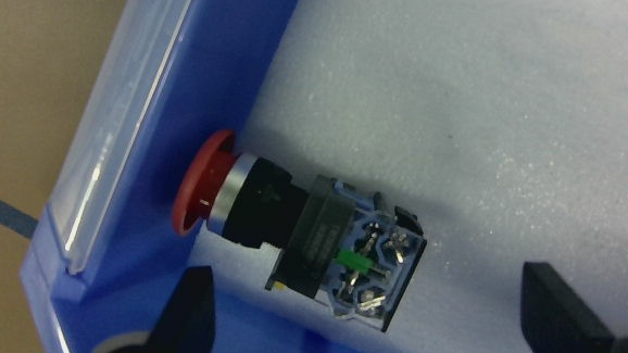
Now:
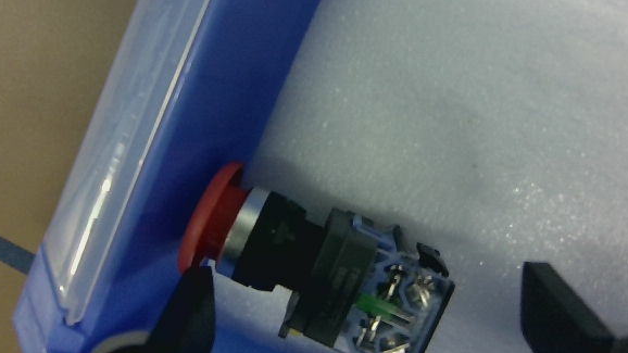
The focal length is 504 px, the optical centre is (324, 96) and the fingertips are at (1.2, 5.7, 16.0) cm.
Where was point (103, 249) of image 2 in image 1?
[103, 207]
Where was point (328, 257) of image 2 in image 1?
[310, 215]
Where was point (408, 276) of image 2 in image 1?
[384, 234]
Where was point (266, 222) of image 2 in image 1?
[253, 183]
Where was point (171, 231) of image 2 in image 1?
[165, 193]
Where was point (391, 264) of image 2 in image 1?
[369, 222]
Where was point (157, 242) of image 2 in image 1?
[152, 202]
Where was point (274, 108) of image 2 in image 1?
[263, 81]
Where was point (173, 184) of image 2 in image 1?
[167, 148]
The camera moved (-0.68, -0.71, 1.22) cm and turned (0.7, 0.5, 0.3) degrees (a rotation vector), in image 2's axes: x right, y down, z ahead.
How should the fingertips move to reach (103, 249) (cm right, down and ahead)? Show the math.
In image 1: (103, 207)
Lens distortion: small
Without the rotation = (103, 207) rotated by (-0.7, -0.5, -0.3) degrees = (98, 215)
Parallax in y = 215 - 249 = -34 px
Pixels from centre = 215 - 96 = 119 px
Depth = (focal length * move down - pixels from centre * move ahead) / parallax = (504 * (-0.71) - 119 * 1.22) / (-34) = (-357.84 - 145.18) / (-34) = -503.02 / (-34) = 14.8 cm
Right of the camera = (x - centre x) * depth / focal length = (103 - 324) * 14.8 / 504 = -6.5 cm
Down from the camera = (y - centre y) * depth / focal length = (249 - 96) * 14.8 / 504 = 4.5 cm
Offset = (right, down, depth) - fingertips = (-6.5, 4.5, 14.8) - (1.2, 5.7, 16.0) = (-7.7, -1.2, -1.2) cm
Would the fingertips close on that exact spot? no
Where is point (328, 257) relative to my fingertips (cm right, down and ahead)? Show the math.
In image 1: (310, 215)
Lens distortion: small
Without the rotation = (310, 215) rotated by (-0.7, -0.5, -0.3) degrees = (306, 222)
Parallax in y = 222 - 257 = -35 px
Pixels from centre = 222 - 96 = 126 px
Depth = (focal length * move down - pixels from centre * move ahead) / parallax = (504 * (-0.71) - 126 * 1.22) / (-35) = (-357.84 - 153.72) / (-35) = -511.56 / (-35) = 14.6 cm
Right of the camera = (x - centre x) * depth / focal length = (328 - 324) * 14.6 / 504 = 0.1 cm
Down from the camera = (y - centre y) * depth / focal length = (257 - 96) * 14.6 / 504 = 4.7 cm
Offset = (right, down, depth) - fingertips = (0.1, 4.7, 14.6) - (1.2, 5.7, 16.0) = (-1.1, -1.0, -1.4) cm
Would the fingertips close on that exact spot? maybe
